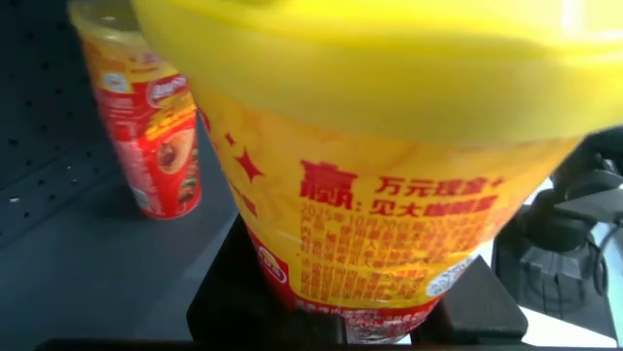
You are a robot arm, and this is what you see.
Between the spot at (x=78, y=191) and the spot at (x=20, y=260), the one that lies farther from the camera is the spot at (x=78, y=191).
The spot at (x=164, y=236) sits 338 millimeters from the camera.
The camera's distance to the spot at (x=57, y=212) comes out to 327 millimeters.
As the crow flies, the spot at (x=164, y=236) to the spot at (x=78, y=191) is 105 millimeters.
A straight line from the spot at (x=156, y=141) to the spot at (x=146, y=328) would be 161 millimeters long.
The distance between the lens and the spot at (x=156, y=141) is 273 millimeters.
